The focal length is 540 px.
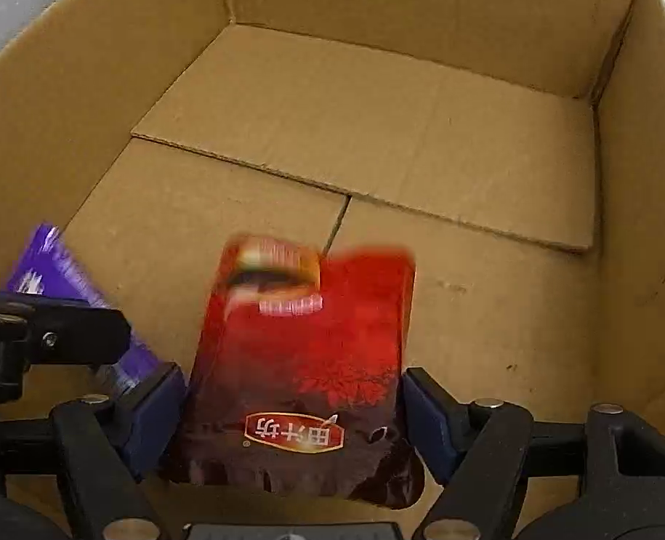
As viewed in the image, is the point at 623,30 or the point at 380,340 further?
the point at 623,30

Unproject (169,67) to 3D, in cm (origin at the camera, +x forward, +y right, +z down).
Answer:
(31.0, -10.0, -12.6)

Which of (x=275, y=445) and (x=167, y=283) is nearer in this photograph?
(x=275, y=445)

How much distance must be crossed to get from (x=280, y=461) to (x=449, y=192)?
192 millimetres

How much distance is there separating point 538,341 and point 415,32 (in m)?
0.212

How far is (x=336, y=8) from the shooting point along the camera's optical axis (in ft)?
1.082

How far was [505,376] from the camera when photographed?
219 mm

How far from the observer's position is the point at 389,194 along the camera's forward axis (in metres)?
0.274

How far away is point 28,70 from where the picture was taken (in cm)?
20.7

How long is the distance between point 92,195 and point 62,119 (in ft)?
0.162

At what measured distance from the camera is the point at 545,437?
0.089m

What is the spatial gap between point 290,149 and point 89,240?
0.388 feet

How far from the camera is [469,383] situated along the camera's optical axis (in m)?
0.218

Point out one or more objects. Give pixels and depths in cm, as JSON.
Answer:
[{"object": "red snack pouch", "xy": [304, 363], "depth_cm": 13.0}]

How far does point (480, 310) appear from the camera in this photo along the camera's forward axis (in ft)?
0.779

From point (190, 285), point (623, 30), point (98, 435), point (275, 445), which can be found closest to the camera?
point (98, 435)

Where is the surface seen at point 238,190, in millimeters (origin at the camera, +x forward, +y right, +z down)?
(276, -48, -41)

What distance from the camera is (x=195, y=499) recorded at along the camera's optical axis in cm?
17.0
